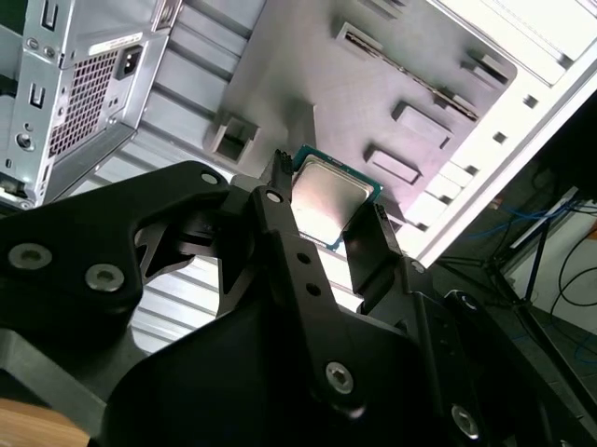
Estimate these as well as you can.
Query: Which of the surface at [160, 430] and the surface at [215, 295] is at the greater distance from the camera?
Result: The surface at [215, 295] is the more distant one.
Query: Which of the surface at [76, 213] and the surface at [87, 144] is at the greater distance from the camera?
Result: The surface at [87, 144] is the more distant one.
Query: The surface at [356, 155] — depth? Measure in cm. A rough figure will do.
Result: It's 36 cm away.
